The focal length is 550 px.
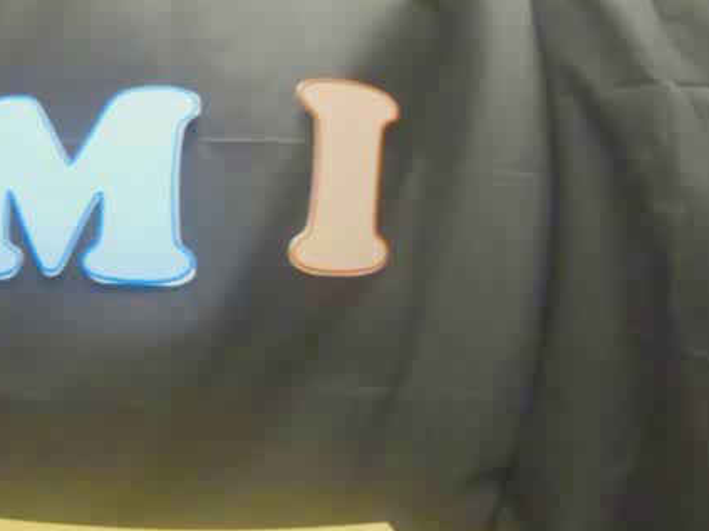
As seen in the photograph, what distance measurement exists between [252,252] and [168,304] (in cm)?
13.2

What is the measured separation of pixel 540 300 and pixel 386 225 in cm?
27.8

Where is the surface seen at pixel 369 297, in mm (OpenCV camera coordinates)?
(21, 48, 734)

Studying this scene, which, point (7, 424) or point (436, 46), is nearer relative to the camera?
point (7, 424)

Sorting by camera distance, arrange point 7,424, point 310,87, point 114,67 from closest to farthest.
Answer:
point 7,424, point 114,67, point 310,87

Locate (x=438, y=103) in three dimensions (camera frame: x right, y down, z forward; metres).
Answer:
(0.146, -0.278, 0.790)

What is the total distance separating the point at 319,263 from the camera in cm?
71.1

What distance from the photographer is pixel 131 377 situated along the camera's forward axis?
61.4 cm

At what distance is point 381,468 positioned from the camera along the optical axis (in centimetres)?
72.9

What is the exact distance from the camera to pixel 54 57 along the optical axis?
1.977 ft

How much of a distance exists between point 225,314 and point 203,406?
0.139m

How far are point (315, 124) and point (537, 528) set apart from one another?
70.7 cm

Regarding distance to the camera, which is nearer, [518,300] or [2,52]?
[2,52]

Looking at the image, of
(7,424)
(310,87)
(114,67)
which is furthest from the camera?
(310,87)

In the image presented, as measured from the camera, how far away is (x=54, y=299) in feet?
1.926

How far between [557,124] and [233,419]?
699 mm

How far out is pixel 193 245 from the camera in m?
0.653

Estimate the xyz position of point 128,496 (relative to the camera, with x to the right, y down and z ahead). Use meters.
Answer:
(-0.283, 0.351, 0.602)

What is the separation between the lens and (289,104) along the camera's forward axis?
0.710m

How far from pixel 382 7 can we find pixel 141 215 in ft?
1.786

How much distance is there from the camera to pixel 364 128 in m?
0.745

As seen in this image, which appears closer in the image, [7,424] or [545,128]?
[7,424]

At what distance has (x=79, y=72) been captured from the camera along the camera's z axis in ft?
2.014
